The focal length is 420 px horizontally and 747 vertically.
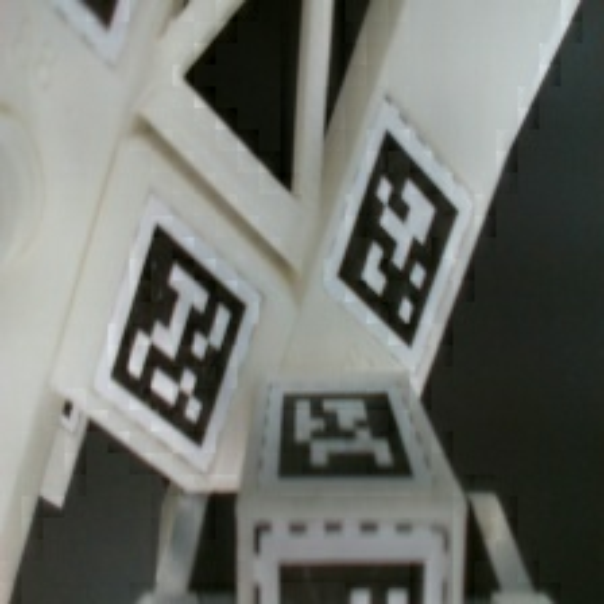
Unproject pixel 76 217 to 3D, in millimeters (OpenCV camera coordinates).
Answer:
(-43, -8, 80)

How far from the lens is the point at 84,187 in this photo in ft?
0.260

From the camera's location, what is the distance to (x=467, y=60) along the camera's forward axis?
90 mm

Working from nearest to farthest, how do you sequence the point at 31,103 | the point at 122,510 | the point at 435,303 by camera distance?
the point at 31,103, the point at 435,303, the point at 122,510

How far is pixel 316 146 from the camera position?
93mm

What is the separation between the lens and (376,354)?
0.095 meters

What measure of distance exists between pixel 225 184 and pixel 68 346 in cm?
3.5

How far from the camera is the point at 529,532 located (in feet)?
0.701

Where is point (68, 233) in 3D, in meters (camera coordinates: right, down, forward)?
(-0.044, -0.007, 0.080)

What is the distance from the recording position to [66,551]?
7.35 inches

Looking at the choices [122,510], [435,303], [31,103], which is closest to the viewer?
[31,103]

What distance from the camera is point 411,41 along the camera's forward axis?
88 mm

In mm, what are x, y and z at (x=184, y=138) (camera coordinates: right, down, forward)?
(-25, -18, 86)

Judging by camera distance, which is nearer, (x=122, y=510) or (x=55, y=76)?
(x=55, y=76)

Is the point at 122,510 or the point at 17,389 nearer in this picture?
the point at 17,389

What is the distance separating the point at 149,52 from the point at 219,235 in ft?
0.077

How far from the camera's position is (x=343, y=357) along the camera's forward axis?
94mm

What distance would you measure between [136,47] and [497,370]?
0.176 m

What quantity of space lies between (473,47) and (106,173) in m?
0.075

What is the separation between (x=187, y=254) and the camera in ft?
0.281

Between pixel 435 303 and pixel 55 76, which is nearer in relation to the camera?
pixel 55 76
